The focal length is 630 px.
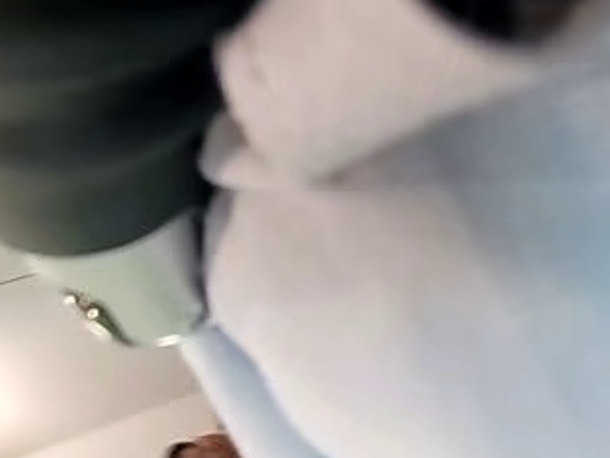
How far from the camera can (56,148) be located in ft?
0.329

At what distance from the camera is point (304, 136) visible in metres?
0.077

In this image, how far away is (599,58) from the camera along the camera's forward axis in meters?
0.074

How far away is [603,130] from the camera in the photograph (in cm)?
7.7

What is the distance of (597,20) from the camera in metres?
0.068

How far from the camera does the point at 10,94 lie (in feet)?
0.310

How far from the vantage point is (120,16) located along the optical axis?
66 mm
